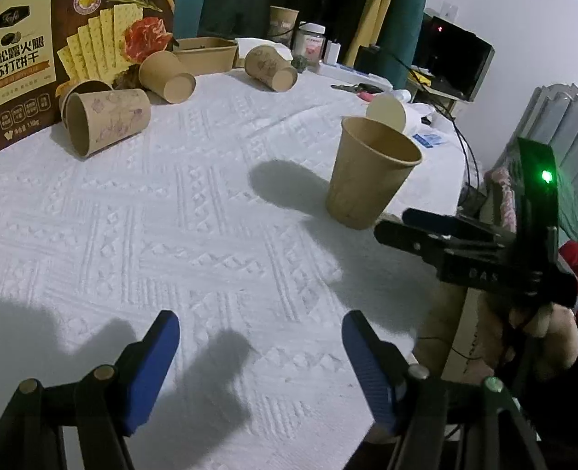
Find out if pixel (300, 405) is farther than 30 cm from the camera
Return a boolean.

False

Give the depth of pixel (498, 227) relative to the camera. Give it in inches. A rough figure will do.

9 in

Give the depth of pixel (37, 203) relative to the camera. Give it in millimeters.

186 mm

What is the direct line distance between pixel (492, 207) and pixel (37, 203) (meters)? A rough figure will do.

1.98 m

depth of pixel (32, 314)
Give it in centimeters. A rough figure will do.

13 cm

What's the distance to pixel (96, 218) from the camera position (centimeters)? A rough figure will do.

20 cm

